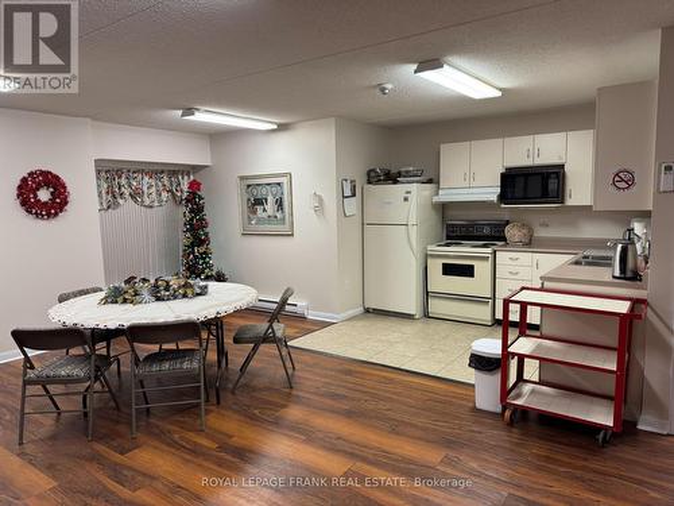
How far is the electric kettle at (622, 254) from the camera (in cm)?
309.0
